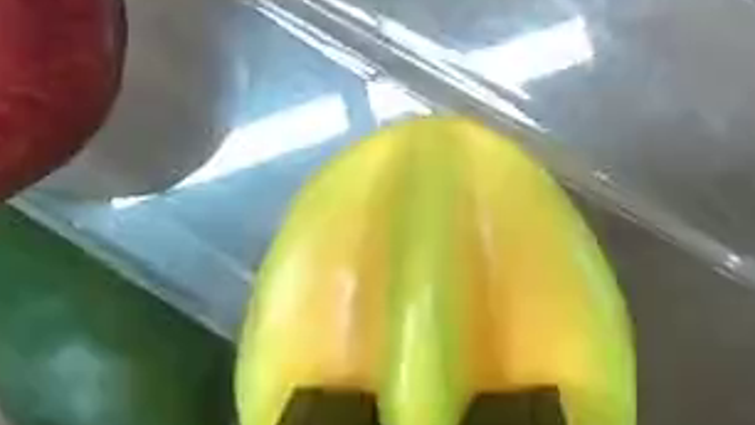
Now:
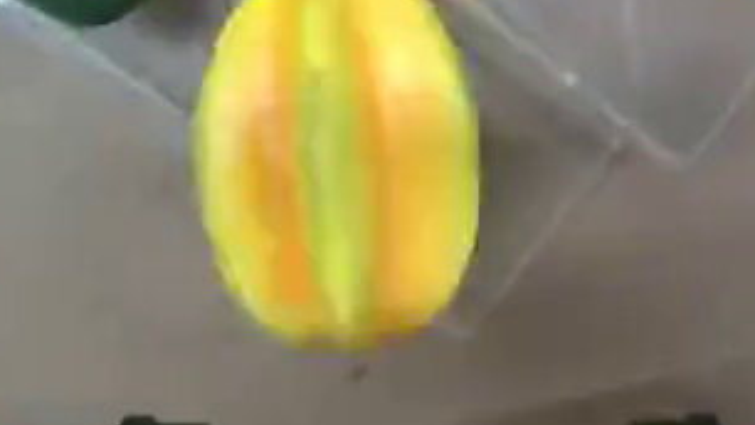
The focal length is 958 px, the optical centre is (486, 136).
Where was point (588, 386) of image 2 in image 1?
out of view
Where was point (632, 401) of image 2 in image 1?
out of view
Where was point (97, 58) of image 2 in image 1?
out of view
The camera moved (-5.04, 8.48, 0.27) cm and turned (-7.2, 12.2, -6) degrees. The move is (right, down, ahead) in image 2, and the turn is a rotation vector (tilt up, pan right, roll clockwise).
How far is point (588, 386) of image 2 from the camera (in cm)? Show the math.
Same point in image 1: out of view, so can't triangulate
Depth ≈ 33.8 cm
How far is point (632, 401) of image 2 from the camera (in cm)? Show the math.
Same point in image 1: out of view, so can't triangulate
Depth ≈ 34.1 cm
